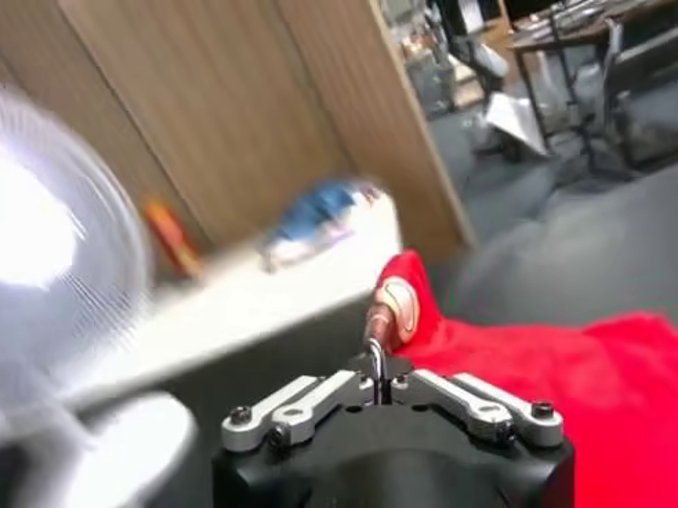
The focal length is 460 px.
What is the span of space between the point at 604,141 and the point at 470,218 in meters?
0.806

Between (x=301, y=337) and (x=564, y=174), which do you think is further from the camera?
(x=564, y=174)

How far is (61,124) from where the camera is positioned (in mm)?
1254

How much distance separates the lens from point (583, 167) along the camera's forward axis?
249.3 cm

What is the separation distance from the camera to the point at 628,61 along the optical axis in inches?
129.66

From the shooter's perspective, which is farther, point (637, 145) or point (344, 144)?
point (637, 145)

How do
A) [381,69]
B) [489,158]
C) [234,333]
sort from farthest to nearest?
[489,158] > [381,69] > [234,333]

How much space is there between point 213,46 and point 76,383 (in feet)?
3.334

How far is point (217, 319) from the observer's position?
825mm

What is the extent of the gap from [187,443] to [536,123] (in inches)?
124.34

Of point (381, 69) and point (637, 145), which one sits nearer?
point (381, 69)

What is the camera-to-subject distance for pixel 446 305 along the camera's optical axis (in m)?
0.506

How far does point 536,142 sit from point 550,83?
569 mm

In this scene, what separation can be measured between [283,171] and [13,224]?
91.6 cm

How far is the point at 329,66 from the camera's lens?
113.3 cm

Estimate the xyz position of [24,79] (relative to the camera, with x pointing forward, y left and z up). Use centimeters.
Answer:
(120.7, 81.6, 45.3)

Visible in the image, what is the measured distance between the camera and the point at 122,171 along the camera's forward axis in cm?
130.7

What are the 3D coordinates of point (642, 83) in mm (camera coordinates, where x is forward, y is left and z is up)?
(3280, -2284, 1281)

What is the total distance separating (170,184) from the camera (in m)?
1.325

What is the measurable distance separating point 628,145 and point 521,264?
6.492 ft

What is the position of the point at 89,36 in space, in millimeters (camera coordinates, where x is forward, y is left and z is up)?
(1181, 637, 555)

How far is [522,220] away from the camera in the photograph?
234.3 cm

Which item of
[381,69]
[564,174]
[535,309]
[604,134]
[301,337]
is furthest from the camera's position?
[564,174]
